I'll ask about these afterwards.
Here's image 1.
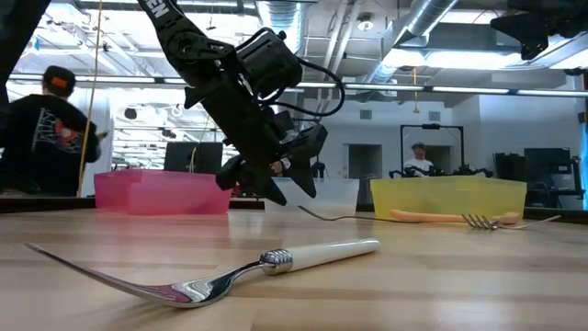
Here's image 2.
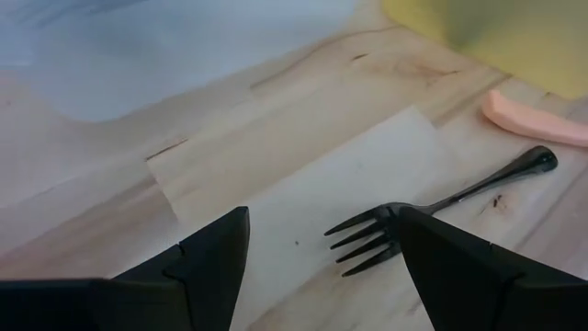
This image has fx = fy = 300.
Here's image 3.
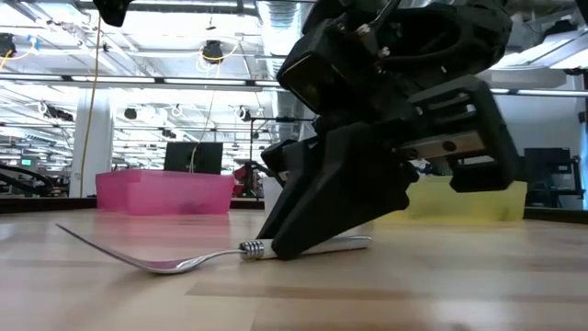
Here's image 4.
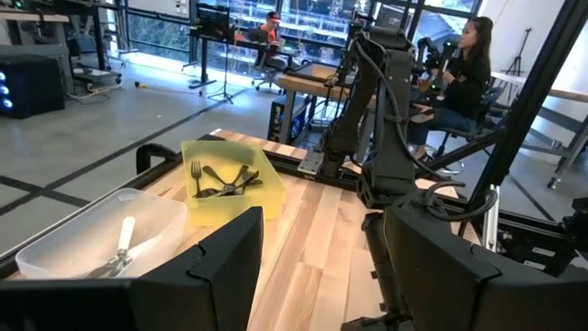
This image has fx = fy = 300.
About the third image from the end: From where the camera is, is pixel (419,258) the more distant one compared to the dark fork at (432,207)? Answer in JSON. {"answer": false}
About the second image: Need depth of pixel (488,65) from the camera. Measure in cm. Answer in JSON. {"answer_cm": 21.3}
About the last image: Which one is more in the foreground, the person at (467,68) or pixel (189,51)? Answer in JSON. {"answer": "person at (467,68)"}
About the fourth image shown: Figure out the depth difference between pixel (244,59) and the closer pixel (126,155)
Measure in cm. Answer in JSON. {"answer_cm": 205.7}
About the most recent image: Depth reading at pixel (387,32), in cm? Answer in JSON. {"answer_cm": 47.6}
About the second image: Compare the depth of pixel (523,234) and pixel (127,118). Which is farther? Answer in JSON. {"answer": "pixel (523,234)"}
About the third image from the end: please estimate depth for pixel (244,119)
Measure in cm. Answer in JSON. {"answer_cm": 15.1}
